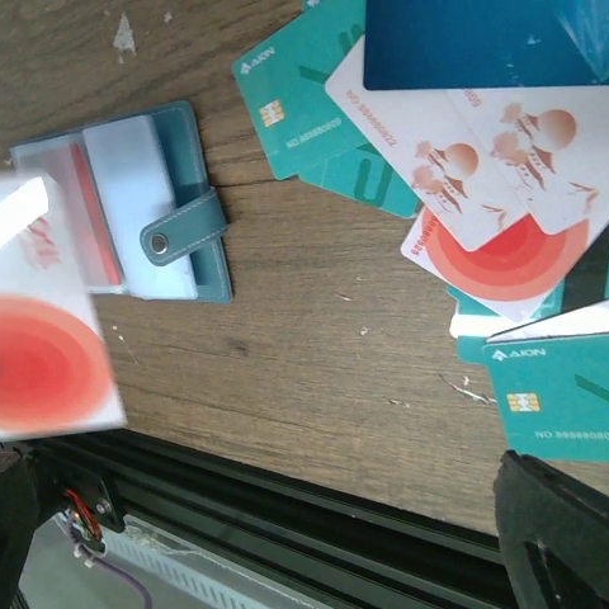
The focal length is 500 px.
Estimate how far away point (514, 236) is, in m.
0.17
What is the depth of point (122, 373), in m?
0.37
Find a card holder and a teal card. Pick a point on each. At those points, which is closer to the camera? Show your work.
Card holder: pixel (179, 240), depth: about 24.1 cm
Teal card: pixel (580, 399), depth: about 18.3 cm
Compare the depths: 18.3 < 24.1
Answer: teal card
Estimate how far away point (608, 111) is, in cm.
14.5
